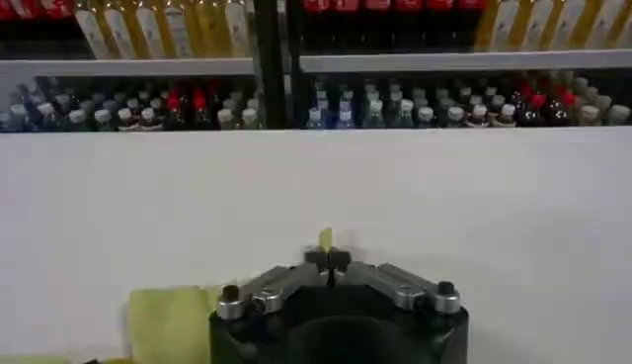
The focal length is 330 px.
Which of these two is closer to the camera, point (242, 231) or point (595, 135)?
point (242, 231)

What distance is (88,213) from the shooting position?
0.863ft

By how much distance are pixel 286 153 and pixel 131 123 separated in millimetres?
798

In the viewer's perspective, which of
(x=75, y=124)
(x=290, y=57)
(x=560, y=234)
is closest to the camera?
(x=560, y=234)

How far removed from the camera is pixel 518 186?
0.918 ft

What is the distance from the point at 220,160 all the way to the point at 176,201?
6.4 centimetres

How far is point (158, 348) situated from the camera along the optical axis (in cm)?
17.4

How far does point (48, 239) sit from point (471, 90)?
103.4 cm

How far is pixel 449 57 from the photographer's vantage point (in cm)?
77.0

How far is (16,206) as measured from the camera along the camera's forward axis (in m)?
0.27

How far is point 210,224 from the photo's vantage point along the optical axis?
0.824 ft

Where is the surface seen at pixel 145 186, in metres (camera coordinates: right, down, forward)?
(-0.155, -0.002, 0.289)

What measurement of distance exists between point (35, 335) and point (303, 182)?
7.93 inches

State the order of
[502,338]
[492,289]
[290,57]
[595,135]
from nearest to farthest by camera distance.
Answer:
1. [502,338]
2. [492,289]
3. [595,135]
4. [290,57]

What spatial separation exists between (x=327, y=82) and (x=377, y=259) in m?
0.88

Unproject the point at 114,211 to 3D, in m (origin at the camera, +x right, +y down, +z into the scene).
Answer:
(-0.168, 0.019, 0.265)

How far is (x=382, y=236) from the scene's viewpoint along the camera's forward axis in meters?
0.24

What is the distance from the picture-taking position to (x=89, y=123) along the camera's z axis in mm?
934

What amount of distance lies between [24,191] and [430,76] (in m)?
1.00

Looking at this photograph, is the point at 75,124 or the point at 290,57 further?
the point at 75,124

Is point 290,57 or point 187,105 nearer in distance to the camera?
point 290,57

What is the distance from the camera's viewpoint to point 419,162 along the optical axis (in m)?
0.31

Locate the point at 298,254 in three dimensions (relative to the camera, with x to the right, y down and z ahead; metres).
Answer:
(-0.015, 0.045, 0.225)
